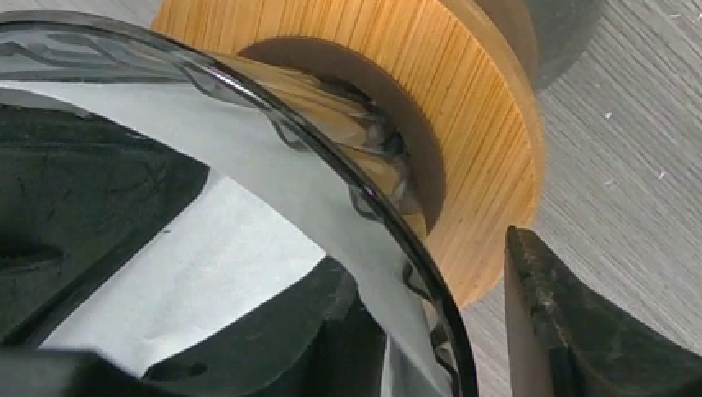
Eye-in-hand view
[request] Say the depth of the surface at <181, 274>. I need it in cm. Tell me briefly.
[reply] Somewhere near 14.4 cm.
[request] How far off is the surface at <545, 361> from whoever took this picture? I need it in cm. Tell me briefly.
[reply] 7.8 cm, roughly.
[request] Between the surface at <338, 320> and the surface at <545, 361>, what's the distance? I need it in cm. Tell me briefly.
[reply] approx 2.7 cm
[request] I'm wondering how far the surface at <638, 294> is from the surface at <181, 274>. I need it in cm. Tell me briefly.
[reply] Best guess: 24.7 cm.
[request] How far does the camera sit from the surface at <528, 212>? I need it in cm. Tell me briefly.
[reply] I'd say 14.9 cm.
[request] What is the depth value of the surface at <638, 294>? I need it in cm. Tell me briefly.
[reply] About 32.2 cm.
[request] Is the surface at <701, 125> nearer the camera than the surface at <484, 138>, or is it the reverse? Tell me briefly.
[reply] The surface at <484, 138> is closer.
